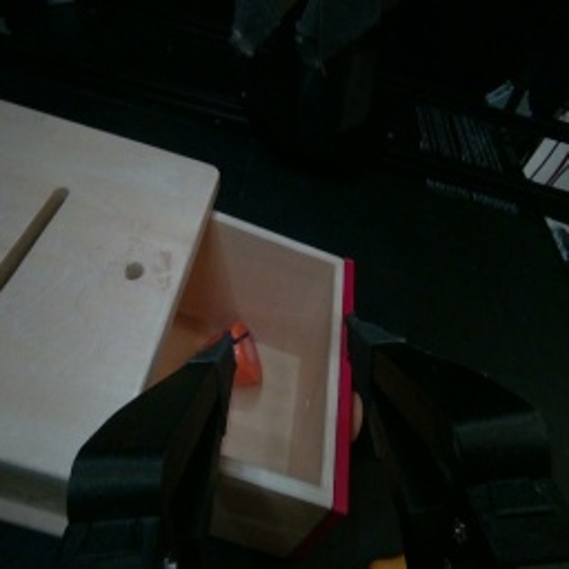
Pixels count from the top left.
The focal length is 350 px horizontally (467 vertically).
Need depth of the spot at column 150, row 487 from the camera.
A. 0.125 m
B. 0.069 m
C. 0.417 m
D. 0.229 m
B
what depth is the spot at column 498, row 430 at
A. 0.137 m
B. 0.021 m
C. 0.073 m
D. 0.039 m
C
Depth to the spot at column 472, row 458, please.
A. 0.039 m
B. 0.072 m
B
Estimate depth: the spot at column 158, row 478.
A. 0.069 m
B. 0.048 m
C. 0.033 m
A
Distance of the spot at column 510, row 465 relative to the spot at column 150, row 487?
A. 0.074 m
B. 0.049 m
A
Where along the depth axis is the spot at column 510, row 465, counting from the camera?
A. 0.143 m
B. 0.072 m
B
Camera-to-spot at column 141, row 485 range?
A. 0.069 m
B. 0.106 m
A
